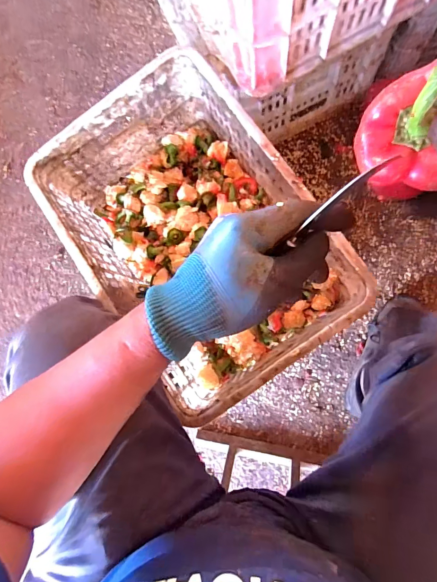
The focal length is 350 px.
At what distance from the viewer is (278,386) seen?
76.1cm

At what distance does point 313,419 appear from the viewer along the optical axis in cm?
74.3

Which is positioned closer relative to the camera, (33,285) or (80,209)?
(80,209)

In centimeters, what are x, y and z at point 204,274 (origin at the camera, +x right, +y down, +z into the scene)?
(-1.0, -1.2, 25.1)

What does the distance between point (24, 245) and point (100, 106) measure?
18.44 inches

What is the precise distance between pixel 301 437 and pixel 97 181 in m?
0.688

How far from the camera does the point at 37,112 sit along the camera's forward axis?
35.37 inches

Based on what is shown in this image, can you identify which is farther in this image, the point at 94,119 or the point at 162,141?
the point at 162,141

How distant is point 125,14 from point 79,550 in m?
1.108

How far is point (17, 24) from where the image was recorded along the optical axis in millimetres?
923

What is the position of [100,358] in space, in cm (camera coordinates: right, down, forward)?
(-8.9, 5.1, 26.3)

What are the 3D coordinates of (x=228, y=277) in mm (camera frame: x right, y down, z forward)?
(7, -9, 243)

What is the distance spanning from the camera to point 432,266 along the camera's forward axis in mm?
738

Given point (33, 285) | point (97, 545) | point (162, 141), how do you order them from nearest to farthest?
point (97, 545) → point (162, 141) → point (33, 285)

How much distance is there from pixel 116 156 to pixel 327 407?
0.675 m

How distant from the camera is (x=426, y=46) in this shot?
0.668m

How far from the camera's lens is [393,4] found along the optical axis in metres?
0.467

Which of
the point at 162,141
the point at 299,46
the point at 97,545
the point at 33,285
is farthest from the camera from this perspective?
the point at 33,285

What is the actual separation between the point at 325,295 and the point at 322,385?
0.239 meters

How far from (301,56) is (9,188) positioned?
77.6 cm

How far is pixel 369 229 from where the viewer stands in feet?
2.499

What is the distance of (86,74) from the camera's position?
2.920 feet

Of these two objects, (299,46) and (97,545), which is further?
(299,46)
